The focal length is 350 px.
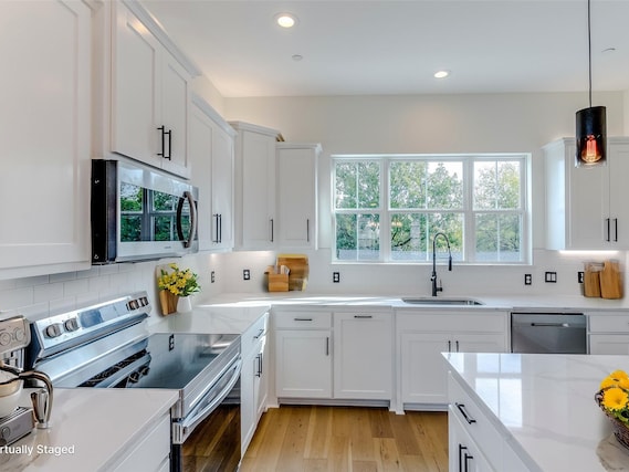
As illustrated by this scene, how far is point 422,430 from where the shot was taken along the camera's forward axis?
103 inches

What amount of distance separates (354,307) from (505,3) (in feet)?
7.62

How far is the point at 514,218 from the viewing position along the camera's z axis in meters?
3.48

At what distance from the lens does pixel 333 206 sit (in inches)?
142

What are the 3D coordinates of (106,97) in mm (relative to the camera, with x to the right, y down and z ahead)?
(-766, -511, 1323)

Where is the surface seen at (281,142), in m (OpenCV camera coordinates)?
(-0.32, -0.91, 3.40)

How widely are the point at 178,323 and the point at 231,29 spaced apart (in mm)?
1986

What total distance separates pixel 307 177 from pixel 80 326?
219cm

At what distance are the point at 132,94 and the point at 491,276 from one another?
10.8 feet

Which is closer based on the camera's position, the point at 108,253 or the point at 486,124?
the point at 108,253

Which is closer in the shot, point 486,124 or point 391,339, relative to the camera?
point 391,339

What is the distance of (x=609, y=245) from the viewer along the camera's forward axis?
298 centimetres

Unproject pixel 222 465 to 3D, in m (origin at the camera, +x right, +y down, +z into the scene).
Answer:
(-0.44, 1.10, 1.69)

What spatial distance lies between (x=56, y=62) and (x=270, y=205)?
2.16 meters

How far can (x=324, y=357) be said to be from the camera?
2.93 metres

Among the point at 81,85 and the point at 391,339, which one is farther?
the point at 391,339

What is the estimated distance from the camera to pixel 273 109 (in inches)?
140

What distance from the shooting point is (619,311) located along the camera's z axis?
270cm

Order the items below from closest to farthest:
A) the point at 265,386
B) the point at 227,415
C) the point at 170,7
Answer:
1. the point at 227,415
2. the point at 170,7
3. the point at 265,386

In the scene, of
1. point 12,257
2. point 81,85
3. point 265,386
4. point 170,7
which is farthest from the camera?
point 265,386

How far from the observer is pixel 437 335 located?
283 cm

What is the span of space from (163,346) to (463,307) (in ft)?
7.29

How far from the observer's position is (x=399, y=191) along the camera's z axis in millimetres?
3598
